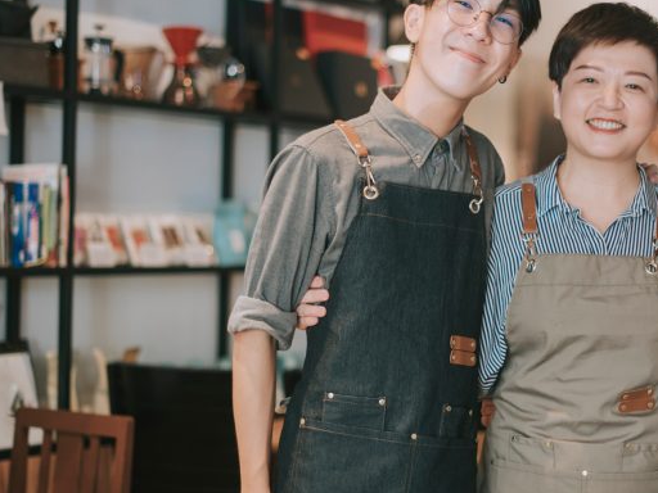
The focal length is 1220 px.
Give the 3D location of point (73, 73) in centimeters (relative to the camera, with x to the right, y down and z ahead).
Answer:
(-84, -57, 412)

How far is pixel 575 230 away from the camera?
84.5 inches

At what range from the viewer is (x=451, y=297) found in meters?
2.07

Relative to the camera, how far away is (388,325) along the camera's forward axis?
2.01 metres

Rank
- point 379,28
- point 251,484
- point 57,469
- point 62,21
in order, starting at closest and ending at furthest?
point 251,484, point 57,469, point 62,21, point 379,28

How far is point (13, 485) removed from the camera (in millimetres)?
3340

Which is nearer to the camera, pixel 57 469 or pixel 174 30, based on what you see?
pixel 57 469

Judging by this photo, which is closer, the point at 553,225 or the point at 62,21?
the point at 553,225

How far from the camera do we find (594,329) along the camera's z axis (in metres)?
2.06

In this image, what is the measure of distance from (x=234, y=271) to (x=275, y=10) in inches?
41.8

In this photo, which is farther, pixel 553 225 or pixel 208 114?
pixel 208 114

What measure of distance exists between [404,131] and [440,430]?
52 centimetres

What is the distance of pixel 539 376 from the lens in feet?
6.82

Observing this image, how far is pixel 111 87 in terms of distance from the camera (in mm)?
4338

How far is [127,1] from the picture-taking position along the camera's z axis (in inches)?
185

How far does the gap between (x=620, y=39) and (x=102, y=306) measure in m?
2.87

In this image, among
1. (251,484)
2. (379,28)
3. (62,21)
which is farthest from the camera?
(379,28)

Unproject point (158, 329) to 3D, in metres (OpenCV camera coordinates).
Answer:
(-0.66, 0.33, 4.85)

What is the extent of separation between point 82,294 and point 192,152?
79 cm

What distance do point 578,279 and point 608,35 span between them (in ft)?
1.46

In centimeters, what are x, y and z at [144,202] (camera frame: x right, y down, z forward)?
(-71, -17, 478)

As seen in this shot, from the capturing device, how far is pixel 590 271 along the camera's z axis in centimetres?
209

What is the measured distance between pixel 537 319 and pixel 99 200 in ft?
9.22
